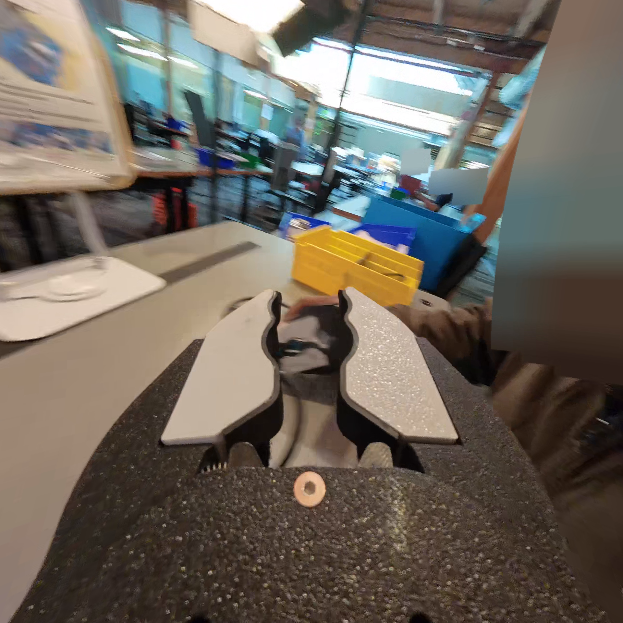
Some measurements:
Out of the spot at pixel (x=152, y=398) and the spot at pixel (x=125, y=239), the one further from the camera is the spot at pixel (x=125, y=239).
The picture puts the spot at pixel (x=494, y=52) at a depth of 4.25 metres.
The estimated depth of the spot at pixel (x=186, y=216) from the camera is 2.58 metres.
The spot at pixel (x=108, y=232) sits 2.47 metres from the camera.
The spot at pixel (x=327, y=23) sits 0.57 metres from the camera.
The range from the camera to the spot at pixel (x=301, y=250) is 0.60 metres.
